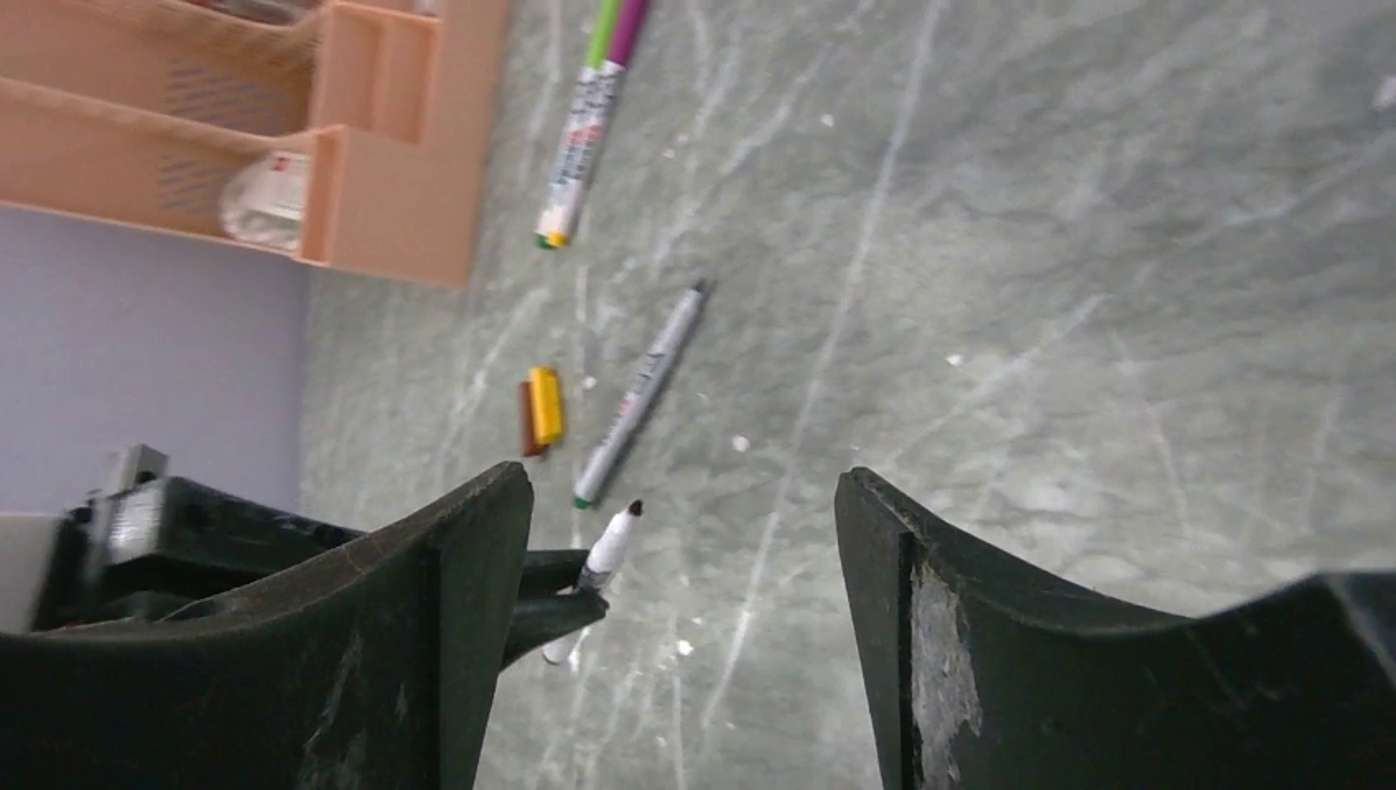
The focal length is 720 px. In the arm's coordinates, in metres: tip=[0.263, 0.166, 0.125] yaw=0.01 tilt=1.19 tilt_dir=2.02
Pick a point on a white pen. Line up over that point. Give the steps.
White pen: at (608, 552)
Spot straight below the gripper: (954, 482)
Gap right in the picture ≈ -0.069 m
Gap up in the picture ≈ -0.021 m
Picture right, in the arm's axes = (cos(yaw), sin(yaw)) = (cos(0.01), sin(0.01)) = (1.000, 0.010)
Picture up, in the arm's axes = (-sin(yaw), cos(yaw)) = (-0.010, 1.000)
Move = gap right * picture right + gap up * picture up = -0.069 * (1.000, 0.010) + (-0.021) * (-0.010, 1.000) = (-0.069, -0.022) m
Goal = tip + move = (0.263, 0.166) + (-0.069, -0.022) = (0.194, 0.144) m
Length of the move = sqrt((-0.069)^2 + (-0.022)^2) = 0.072 m
Lined up before moving (within 0.02 m)? 0.072 >= 0.02, so no
